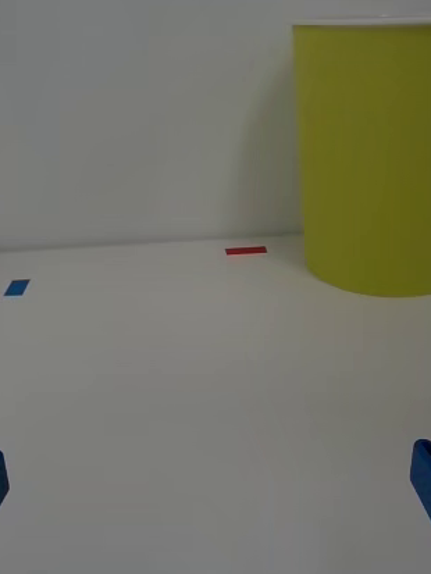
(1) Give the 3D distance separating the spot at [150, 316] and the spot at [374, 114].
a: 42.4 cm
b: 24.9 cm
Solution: b
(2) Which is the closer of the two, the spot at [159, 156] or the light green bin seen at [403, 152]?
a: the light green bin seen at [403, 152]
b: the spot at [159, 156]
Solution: a
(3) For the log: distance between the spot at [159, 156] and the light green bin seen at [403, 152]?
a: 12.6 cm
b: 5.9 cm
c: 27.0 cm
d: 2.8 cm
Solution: c
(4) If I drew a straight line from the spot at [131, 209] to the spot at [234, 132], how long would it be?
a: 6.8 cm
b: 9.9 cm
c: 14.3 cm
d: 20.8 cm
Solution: c
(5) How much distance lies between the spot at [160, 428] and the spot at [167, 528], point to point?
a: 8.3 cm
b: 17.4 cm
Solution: a
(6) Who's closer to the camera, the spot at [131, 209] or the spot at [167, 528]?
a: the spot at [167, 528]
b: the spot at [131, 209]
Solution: a
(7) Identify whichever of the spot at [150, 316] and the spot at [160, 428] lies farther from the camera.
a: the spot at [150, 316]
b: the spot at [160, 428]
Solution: a
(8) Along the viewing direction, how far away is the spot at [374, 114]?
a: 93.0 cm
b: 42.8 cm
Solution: b
